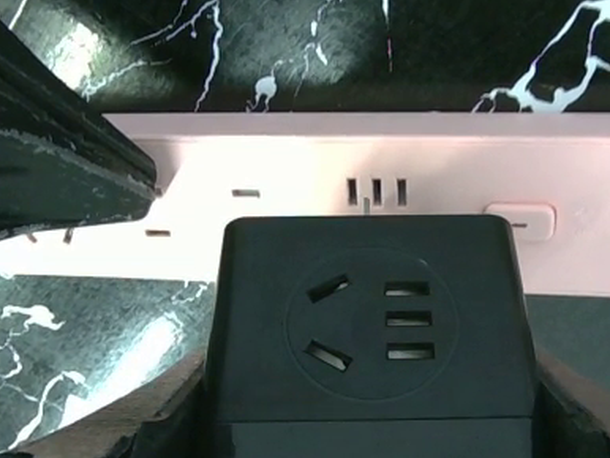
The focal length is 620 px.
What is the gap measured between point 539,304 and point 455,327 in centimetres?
9.9

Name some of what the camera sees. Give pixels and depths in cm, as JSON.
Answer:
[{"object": "plug", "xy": [372, 345], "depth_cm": 10.6}]

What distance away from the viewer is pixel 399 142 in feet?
0.499

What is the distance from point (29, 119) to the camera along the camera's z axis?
12.7 cm

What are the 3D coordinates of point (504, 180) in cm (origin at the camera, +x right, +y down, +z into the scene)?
(4.9, -1.2, 14.8)

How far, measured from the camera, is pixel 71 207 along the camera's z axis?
0.490 feet

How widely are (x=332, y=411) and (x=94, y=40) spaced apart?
140 mm

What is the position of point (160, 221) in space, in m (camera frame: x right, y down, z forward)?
(-0.039, -0.002, 0.177)

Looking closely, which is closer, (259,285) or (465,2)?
(259,285)

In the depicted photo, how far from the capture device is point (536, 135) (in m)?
0.145

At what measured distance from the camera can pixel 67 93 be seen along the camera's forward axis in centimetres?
14.4

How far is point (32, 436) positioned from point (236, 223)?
0.209 metres

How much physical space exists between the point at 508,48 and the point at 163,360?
6.56 inches

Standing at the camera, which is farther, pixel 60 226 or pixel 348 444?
pixel 60 226

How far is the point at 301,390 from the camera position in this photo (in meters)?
0.102

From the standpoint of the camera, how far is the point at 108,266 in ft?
0.615

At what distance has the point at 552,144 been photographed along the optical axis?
0.467 feet

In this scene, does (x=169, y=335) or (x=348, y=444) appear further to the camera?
(x=169, y=335)
